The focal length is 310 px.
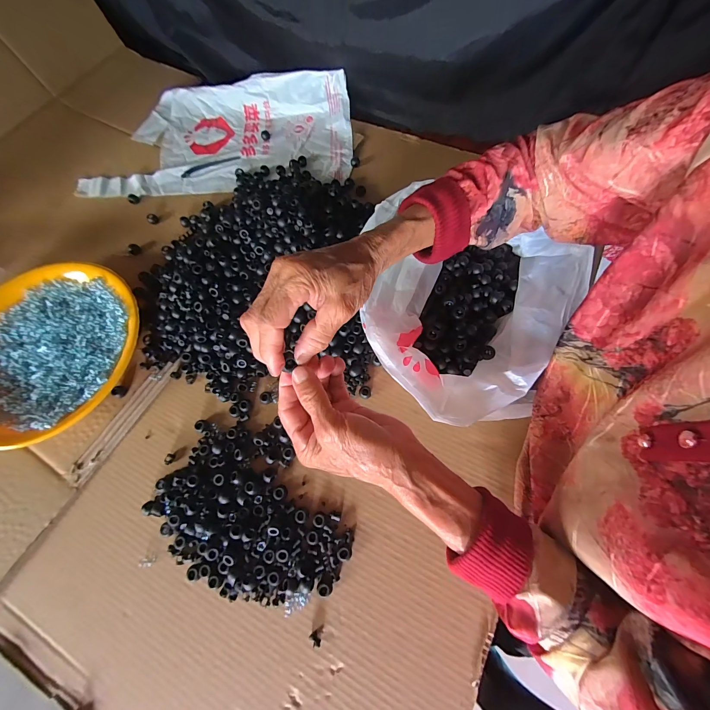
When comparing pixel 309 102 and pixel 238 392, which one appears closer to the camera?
pixel 238 392

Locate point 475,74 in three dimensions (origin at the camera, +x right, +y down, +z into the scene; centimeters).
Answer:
(17.5, -40.8, 45.1)

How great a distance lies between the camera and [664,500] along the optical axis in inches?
7.30

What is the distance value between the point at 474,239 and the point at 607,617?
30.9 cm

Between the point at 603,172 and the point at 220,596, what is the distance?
511 mm

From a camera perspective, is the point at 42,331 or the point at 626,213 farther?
the point at 42,331

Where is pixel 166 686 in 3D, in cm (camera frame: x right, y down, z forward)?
(-17.8, 31.3, 29.3)

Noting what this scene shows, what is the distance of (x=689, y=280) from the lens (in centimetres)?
19.5

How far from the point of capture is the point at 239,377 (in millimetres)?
395

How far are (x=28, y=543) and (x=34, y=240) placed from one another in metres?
0.43

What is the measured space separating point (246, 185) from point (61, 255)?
0.30m

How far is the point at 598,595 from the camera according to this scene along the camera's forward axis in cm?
22.0

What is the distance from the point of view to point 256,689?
11.47 inches

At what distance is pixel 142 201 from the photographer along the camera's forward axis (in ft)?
1.68

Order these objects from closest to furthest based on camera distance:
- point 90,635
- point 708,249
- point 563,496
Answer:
point 708,249 < point 563,496 < point 90,635

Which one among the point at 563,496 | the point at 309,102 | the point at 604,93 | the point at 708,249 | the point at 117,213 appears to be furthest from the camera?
the point at 309,102

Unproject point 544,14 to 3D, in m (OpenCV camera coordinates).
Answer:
(0.230, -0.413, 0.377)

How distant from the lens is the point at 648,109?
21.2 cm

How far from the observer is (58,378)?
1.275 feet

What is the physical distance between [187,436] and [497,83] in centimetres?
64.5

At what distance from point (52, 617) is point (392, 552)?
1.178 ft

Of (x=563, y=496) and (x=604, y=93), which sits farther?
(x=604, y=93)

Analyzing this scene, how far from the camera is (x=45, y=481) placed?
14.27 inches
